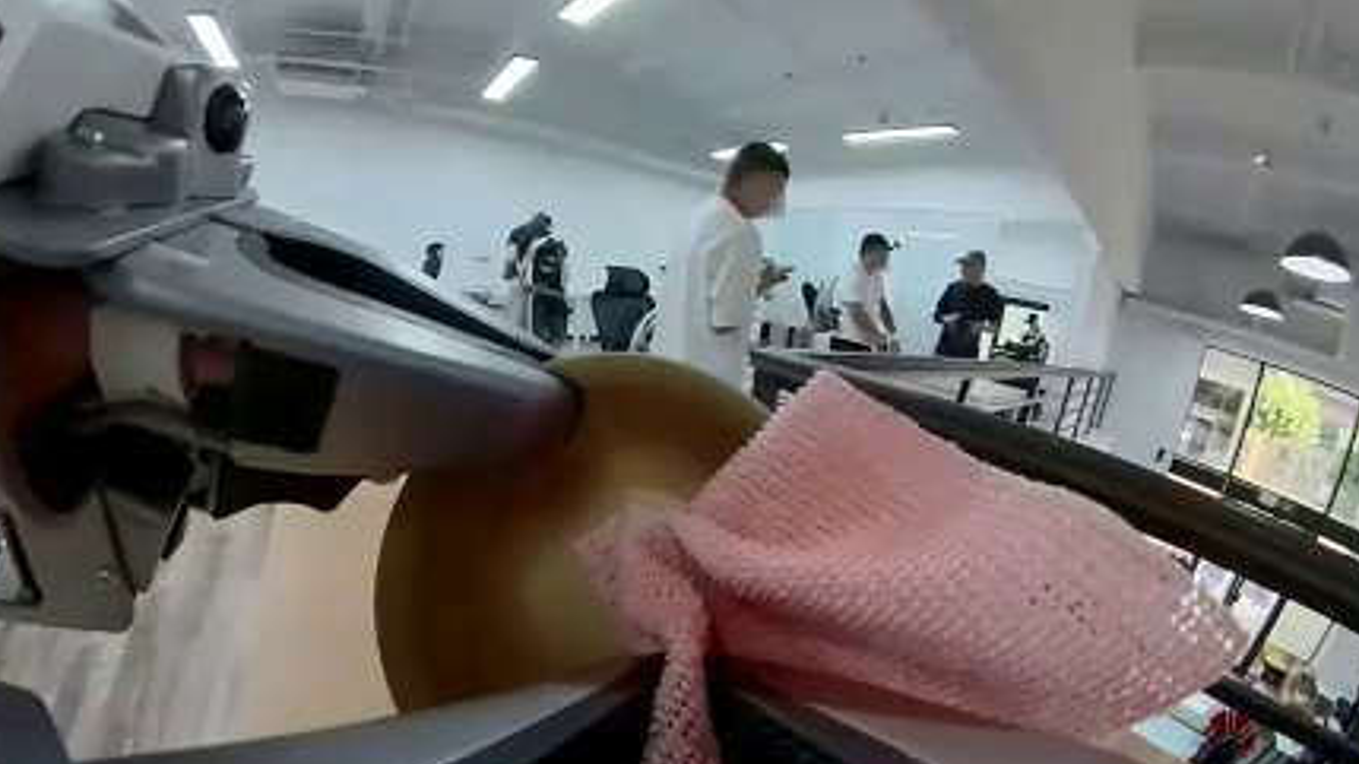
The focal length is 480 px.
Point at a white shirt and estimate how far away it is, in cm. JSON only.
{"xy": [708, 293], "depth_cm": 139.7}
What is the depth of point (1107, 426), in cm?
529.7
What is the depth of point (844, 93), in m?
4.820
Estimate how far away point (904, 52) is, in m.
3.832
